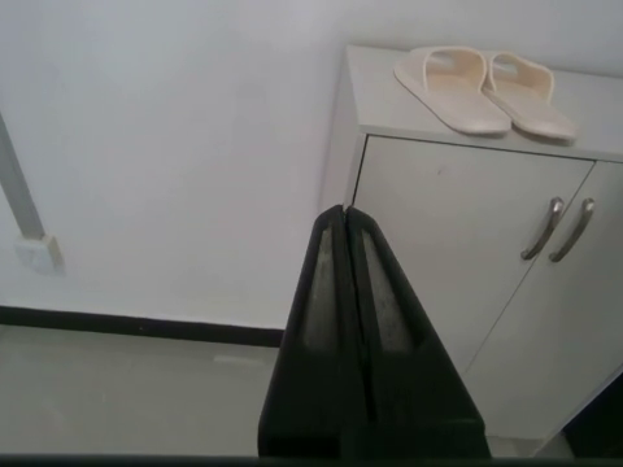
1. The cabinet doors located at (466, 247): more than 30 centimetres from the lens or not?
Yes
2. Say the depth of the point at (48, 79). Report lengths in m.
The point at (48, 79) sits about 0.715 metres away.
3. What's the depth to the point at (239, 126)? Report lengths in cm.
77.1 centimetres.
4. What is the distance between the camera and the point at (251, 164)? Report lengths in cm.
Depth: 81.9 centimetres.
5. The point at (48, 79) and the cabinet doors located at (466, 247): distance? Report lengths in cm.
72.6 centimetres or so.
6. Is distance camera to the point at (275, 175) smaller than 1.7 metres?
Yes
